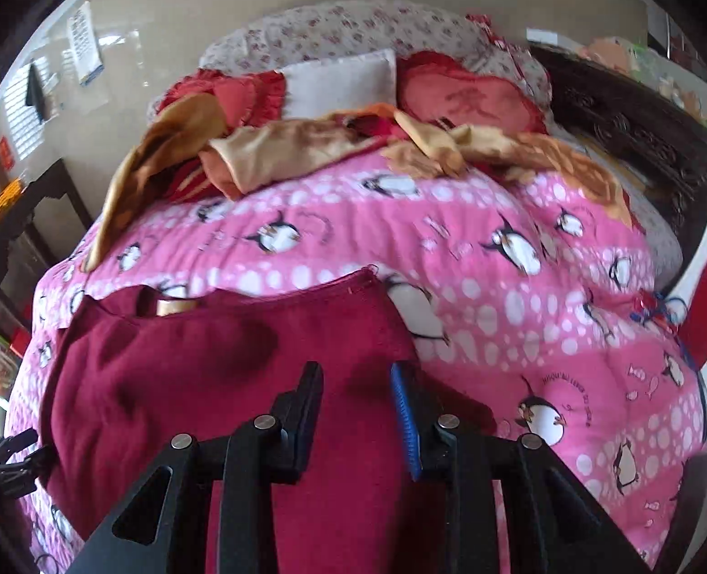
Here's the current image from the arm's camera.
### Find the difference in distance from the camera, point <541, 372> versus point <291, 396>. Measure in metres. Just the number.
0.075

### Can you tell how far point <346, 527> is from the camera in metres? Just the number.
0.087

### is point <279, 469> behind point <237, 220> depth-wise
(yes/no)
No.

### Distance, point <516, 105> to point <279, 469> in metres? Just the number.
0.812

